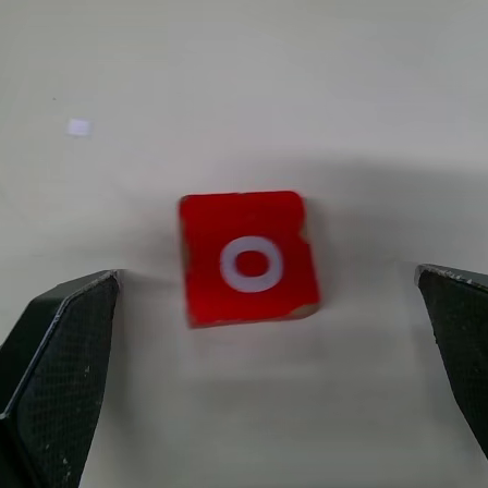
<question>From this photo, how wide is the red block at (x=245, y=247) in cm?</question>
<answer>3.0 cm</answer>
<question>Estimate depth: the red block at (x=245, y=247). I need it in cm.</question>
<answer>10.0 cm</answer>
